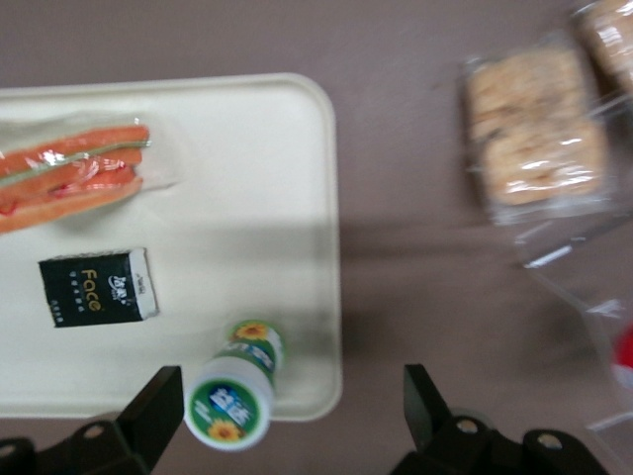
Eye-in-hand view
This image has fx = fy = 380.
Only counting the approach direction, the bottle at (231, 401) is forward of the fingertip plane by 6.6 centimeters.
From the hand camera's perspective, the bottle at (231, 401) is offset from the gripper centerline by 5.4 centimeters down.
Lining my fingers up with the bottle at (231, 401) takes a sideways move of 4.4 centimeters to the left.
